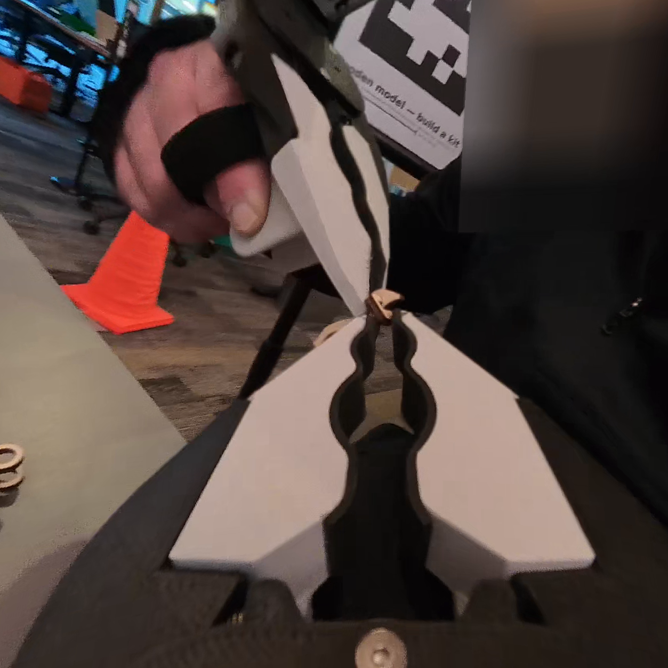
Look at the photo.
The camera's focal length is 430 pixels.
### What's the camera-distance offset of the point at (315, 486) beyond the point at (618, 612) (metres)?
around 0.024 metres

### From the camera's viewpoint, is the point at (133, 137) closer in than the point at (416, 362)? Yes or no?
no

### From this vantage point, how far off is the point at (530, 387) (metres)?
around 0.251 metres

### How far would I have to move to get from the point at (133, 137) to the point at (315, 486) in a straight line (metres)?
around 0.190 metres

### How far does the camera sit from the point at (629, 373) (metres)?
around 0.221 metres

